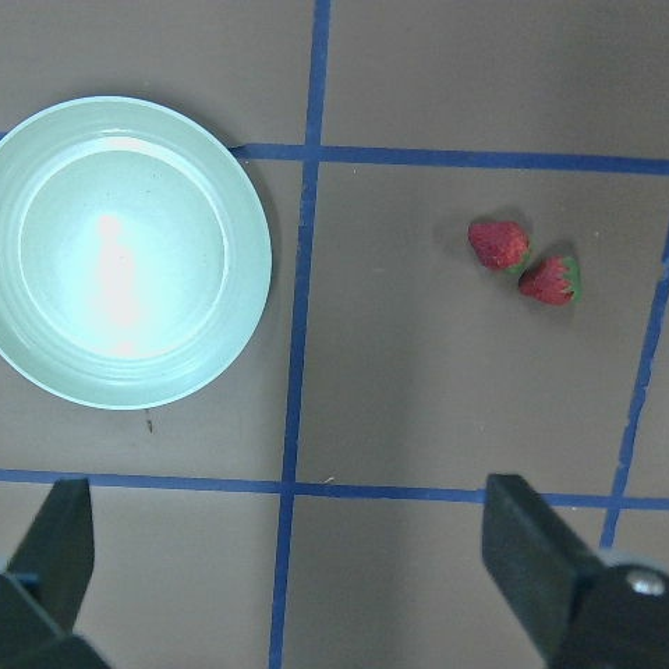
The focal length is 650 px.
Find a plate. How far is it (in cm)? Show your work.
Location: (114, 250)
Endpoints: (1, 140), (227, 366)
Apparent span = √((227 - 1)² + (366 - 140)²) = 320 px
Real span ≈ 19.6 cm
Depth = focal length × real span / apparent span = 650 × 19.6 / 320 = 39.8 cm
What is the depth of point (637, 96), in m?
0.402
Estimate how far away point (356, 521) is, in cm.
48.4
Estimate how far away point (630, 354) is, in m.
0.446
